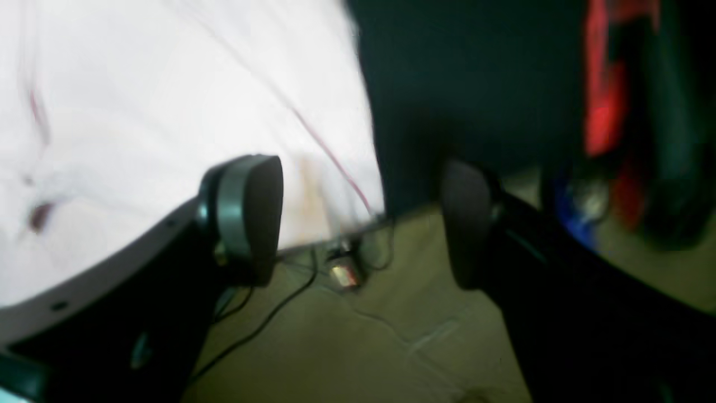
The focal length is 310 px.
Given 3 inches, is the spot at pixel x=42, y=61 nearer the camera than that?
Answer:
no
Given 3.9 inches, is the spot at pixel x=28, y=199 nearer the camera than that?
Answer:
no
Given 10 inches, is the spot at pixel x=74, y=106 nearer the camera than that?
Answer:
yes
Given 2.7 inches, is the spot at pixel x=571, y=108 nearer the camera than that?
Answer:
no
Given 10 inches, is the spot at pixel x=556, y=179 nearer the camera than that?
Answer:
yes
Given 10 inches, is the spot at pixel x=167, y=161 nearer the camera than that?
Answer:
yes
